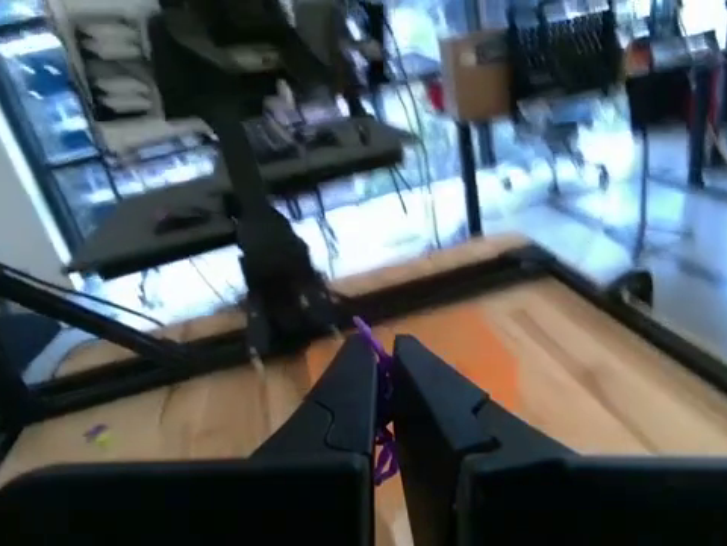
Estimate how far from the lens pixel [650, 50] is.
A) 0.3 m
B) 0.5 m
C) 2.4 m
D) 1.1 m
C
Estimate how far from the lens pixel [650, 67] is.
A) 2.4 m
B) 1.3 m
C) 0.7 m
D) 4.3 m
A
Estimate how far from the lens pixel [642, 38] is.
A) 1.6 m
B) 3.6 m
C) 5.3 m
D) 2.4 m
D
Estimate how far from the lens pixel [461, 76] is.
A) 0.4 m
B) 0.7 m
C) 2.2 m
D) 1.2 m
C
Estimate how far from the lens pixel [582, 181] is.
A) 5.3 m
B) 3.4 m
B
